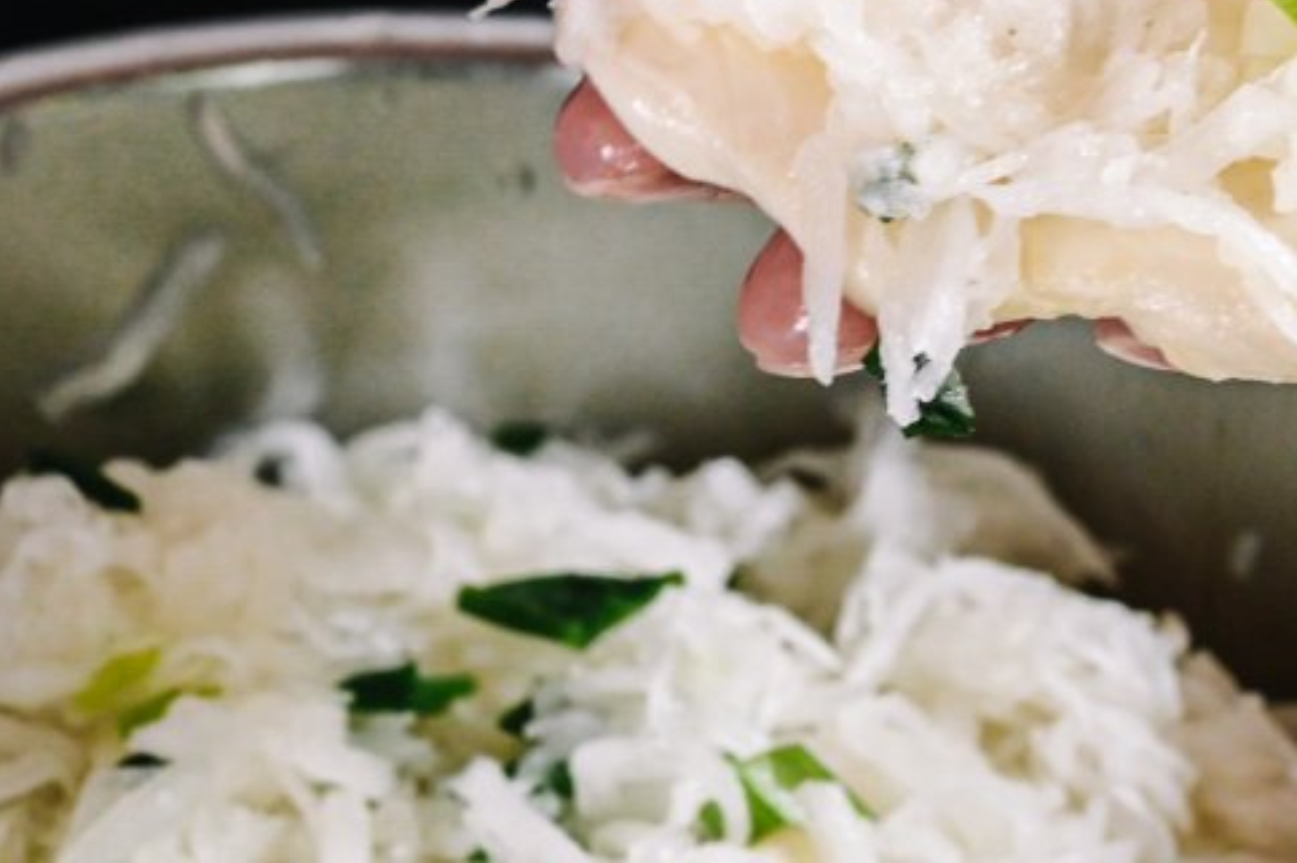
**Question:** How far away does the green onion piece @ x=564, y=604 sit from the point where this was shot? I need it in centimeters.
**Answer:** approximately 48 cm

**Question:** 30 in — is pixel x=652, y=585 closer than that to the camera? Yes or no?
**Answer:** yes

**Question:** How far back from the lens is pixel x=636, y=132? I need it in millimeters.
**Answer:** approximately 438 mm

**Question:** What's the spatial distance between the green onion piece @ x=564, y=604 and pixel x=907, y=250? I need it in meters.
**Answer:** approximately 0.08 m

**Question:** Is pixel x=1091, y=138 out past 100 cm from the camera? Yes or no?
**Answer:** no

